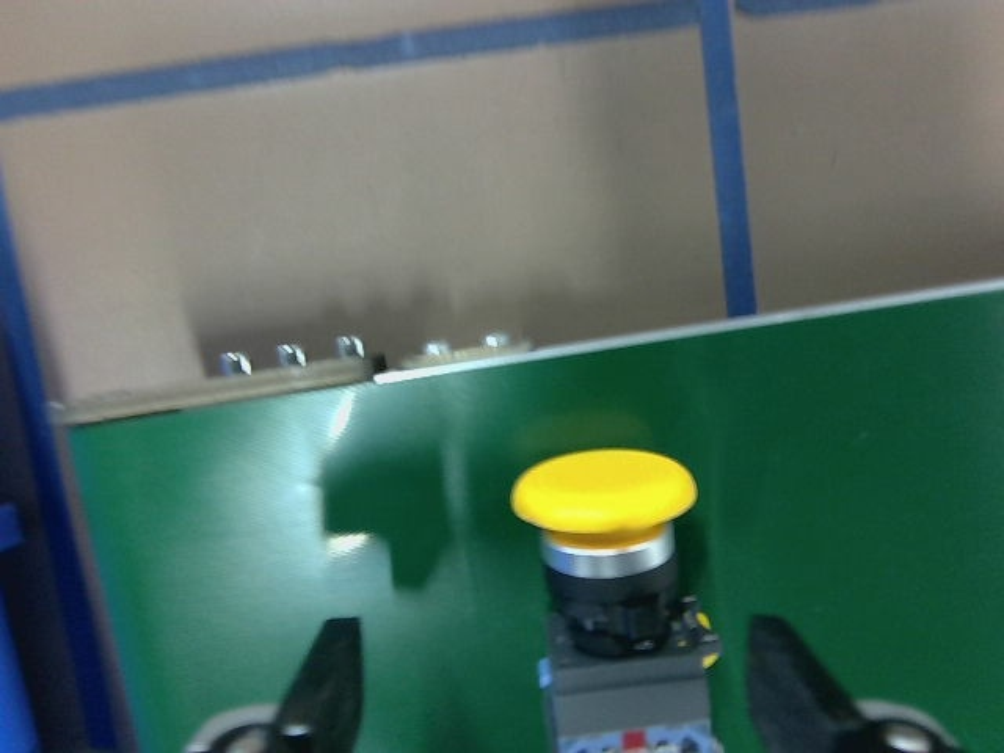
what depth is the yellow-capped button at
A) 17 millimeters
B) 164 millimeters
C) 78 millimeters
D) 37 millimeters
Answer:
B) 164 millimeters
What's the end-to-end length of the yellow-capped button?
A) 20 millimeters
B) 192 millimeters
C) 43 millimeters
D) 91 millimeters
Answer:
C) 43 millimeters
